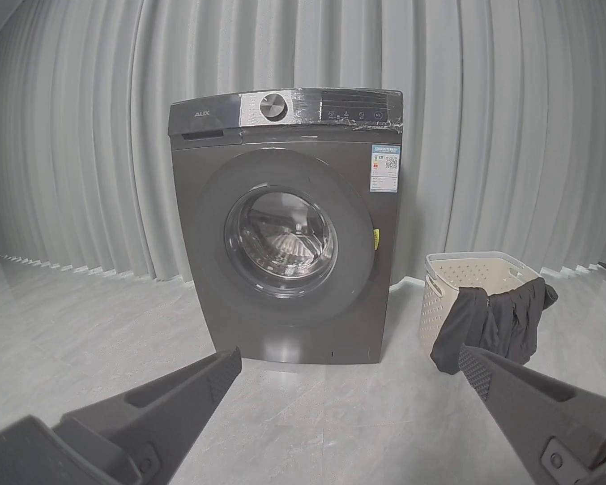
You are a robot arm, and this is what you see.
Comparing the spot at pixel (x=262, y=408) and the spot at pixel (x=408, y=225), the more distant object is the spot at pixel (x=408, y=225).
Comparing the spot at pixel (x=135, y=232) and the machine near (x=286, y=227), the more distant object is the spot at pixel (x=135, y=232).
Comparing the spot at pixel (x=403, y=166) and the spot at pixel (x=370, y=299), the more distant object is the spot at pixel (x=403, y=166).
From the viewpoint of this photo, the spot at pixel (x=396, y=410) is 57 centimeters away.
